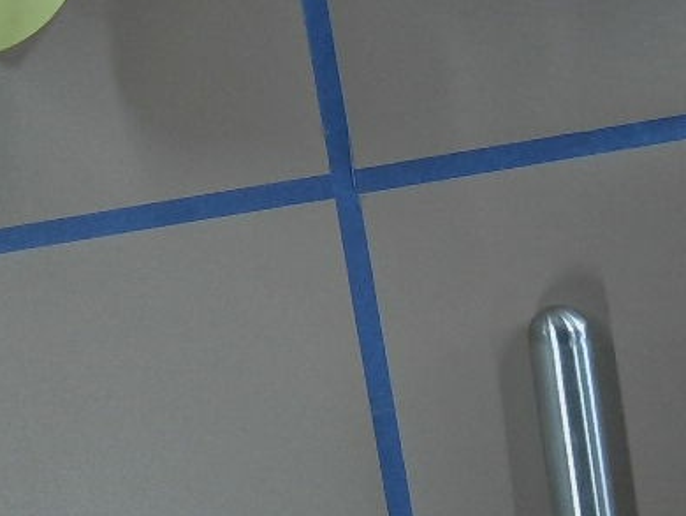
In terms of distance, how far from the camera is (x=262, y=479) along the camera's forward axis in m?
0.34

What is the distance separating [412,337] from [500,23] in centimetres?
12.8

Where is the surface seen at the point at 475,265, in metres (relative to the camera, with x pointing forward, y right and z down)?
(0.325, 0.053, 0.003)

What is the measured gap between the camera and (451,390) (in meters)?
0.33

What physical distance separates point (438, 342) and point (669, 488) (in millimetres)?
113

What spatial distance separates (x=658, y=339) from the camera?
1.069ft

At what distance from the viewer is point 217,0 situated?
31.9cm

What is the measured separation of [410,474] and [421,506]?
0.01m

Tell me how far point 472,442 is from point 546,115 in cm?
13.5

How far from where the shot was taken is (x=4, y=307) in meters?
0.33

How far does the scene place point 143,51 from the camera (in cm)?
32.1

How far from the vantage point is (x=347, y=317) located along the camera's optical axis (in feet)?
1.08

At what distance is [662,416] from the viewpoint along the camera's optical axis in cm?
32.9

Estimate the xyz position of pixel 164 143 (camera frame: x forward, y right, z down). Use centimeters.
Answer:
(32.4, -7.0, -4.5)

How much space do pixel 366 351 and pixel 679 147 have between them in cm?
14.9

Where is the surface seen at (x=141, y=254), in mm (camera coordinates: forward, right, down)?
(329, -80, -1)

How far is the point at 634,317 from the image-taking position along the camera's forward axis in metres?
0.33

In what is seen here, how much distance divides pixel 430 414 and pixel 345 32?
156 mm
